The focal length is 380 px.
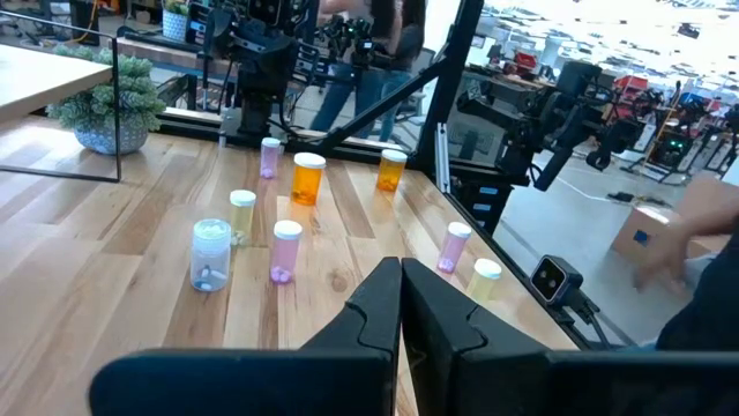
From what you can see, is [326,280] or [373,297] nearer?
[373,297]

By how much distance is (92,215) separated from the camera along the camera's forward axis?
0.421 meters

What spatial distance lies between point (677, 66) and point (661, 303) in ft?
8.462

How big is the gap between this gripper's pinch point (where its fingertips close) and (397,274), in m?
0.018

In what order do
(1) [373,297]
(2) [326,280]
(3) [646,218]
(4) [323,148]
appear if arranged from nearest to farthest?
(1) [373,297] → (2) [326,280] → (4) [323,148] → (3) [646,218]

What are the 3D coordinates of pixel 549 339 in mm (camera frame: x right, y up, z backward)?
(195, -140, -409)

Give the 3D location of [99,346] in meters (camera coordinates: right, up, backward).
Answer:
(-0.208, -0.103, -0.282)

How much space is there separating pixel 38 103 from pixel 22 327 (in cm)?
17.7

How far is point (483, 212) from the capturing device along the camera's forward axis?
0.926 metres

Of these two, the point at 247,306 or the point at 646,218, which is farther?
the point at 646,218

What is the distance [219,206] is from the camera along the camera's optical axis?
0.506m

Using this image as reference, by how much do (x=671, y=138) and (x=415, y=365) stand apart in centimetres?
458.7

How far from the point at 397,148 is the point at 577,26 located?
11.783 feet

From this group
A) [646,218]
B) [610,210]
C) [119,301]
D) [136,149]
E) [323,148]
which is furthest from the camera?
[610,210]

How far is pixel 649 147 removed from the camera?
3.661 meters

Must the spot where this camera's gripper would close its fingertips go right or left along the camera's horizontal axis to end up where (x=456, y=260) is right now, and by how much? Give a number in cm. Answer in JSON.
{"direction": "right", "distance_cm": 9.9}

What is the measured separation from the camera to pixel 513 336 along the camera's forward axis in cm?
6.2

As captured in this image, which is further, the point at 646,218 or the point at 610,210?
the point at 610,210

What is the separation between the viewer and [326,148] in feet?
2.549

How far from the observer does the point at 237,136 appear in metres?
0.711

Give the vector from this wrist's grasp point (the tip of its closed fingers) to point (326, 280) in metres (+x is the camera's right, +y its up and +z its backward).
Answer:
(-0.061, -0.057, -0.308)

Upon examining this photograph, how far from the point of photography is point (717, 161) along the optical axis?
11.214 ft

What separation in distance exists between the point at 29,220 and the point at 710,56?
4678 millimetres

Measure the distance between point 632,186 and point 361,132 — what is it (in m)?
3.870

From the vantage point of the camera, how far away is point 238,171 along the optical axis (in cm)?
61.5

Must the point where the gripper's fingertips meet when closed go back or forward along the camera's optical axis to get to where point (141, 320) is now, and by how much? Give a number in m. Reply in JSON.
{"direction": "forward", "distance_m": 0.203}

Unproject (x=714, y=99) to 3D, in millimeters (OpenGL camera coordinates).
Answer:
(3131, 1022, -3388)
